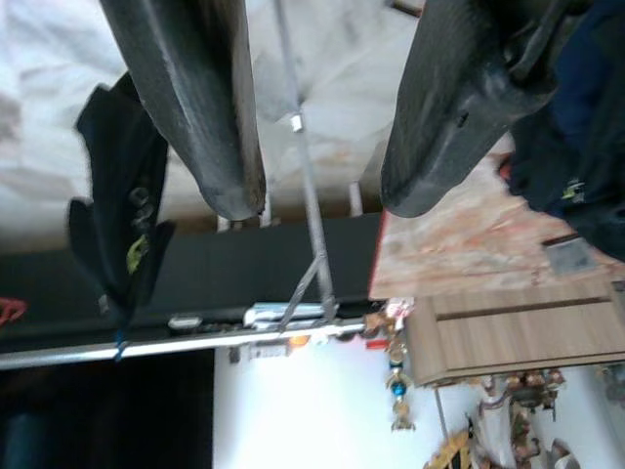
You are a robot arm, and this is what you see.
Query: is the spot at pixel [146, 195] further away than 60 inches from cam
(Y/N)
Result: N
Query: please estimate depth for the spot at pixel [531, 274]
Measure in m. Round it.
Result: 0.73 meters
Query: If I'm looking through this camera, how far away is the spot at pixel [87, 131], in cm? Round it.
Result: 78 centimeters
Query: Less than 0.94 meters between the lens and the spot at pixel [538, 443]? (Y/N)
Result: N
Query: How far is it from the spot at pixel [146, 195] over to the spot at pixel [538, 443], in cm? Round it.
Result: 137 centimeters
